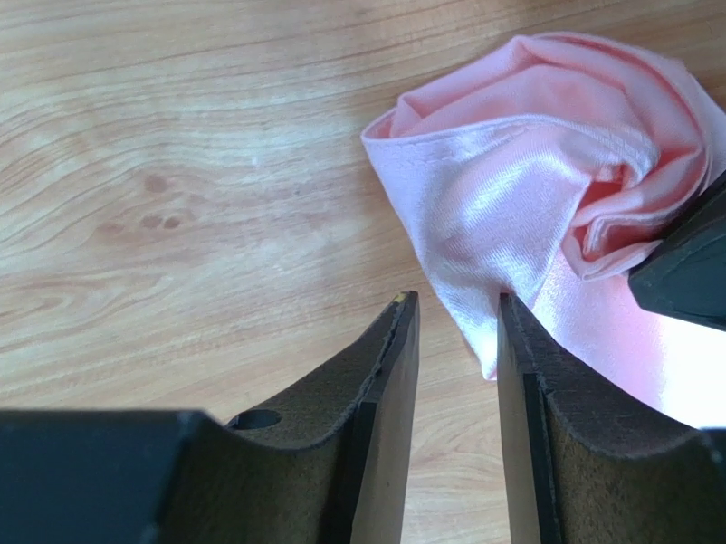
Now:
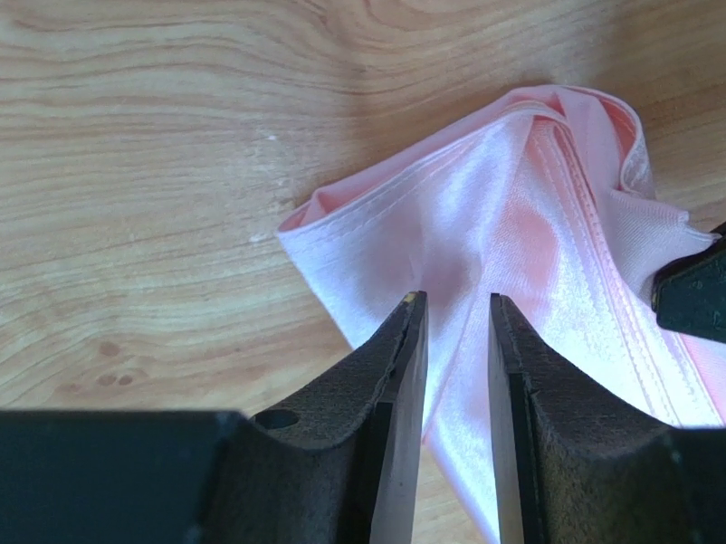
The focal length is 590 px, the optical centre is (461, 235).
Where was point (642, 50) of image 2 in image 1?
out of view
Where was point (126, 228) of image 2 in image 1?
[182, 36]
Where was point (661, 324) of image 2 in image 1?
moved
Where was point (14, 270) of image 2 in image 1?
[55, 81]
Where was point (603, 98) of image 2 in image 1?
moved
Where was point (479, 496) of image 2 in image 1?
hidden
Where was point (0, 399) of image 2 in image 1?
[34, 238]
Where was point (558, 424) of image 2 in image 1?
on the gripper
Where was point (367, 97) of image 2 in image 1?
out of view
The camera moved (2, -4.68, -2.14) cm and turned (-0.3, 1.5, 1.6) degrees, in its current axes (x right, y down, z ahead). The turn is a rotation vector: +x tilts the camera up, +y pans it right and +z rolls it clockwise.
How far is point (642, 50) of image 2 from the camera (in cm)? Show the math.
In image 1: out of view, so can't triangulate
Estimated depth ≈ 16.8 cm
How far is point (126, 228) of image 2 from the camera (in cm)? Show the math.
In image 1: (182, 36)
Lens distortion: small
Corrected for the turn = (182, 36) rotated by (0.3, -1.5, -1.6) degrees = (157, 38)
Shift in y = 38 - 228 = -190 px
Pixels from centre = 38 - 235 = -197 px
Depth = (focal length * move down - pixels from centre * move ahead) / shift = (590 * (-4.68) - (-197) * (-2.14)) / (-190) = (-2761.2 - 421.58) / (-190) = -3182.78 / (-190) = 16.8 cm
